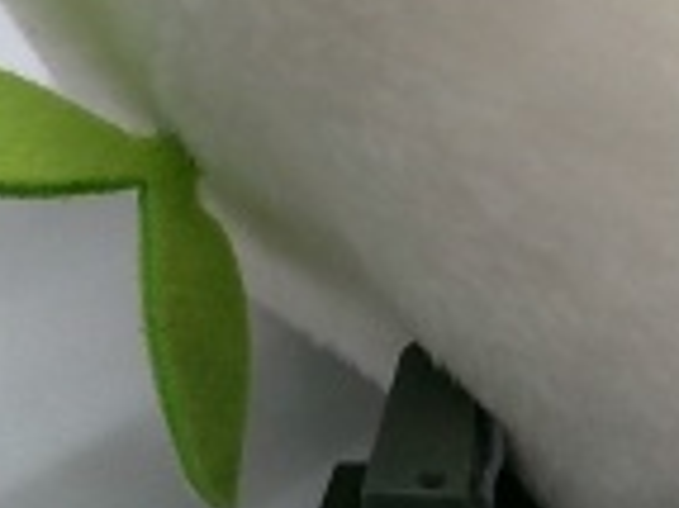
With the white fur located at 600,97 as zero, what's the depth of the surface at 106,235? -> 76 mm
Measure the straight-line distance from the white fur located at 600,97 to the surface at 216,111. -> 35 mm
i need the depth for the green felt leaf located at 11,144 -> 94 mm
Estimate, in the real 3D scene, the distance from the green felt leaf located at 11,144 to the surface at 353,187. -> 29 mm
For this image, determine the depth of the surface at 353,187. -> 88 mm
